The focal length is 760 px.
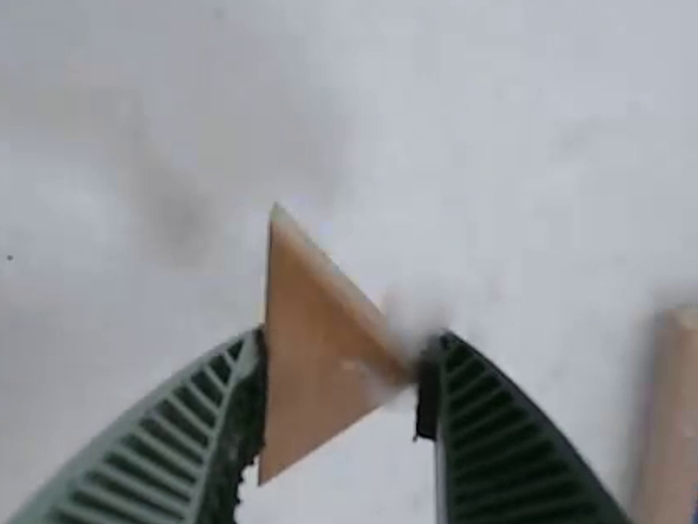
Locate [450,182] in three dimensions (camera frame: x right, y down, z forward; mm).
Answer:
(19, -15, 144)

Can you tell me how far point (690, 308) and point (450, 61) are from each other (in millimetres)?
75

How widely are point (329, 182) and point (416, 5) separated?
1.42 inches

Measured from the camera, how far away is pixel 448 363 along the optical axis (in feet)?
0.40

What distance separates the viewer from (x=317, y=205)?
0.478 feet

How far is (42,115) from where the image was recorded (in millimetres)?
135

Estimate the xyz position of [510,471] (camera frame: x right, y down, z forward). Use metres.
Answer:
(0.020, 0.026, 0.097)

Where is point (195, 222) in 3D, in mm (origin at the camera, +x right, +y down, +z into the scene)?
(-30, -8, 147)

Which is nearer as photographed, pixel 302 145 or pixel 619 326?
pixel 302 145

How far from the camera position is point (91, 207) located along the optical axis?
0.14 metres

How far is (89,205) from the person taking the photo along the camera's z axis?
14.5 centimetres

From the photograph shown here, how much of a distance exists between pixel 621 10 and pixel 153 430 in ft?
0.33

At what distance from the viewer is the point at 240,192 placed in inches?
5.67

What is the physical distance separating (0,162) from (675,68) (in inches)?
4.86

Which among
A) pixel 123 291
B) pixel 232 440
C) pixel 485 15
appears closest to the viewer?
pixel 232 440

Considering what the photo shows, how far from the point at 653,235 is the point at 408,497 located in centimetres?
8.4

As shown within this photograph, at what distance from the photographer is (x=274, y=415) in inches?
5.08

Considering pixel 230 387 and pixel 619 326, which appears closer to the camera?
pixel 230 387

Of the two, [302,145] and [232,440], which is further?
[302,145]

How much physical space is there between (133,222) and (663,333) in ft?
0.37

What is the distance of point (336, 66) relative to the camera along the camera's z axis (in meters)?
0.13

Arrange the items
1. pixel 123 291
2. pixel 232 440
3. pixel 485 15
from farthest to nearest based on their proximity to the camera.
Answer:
pixel 123 291 > pixel 485 15 > pixel 232 440

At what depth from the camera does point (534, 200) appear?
0.15 meters
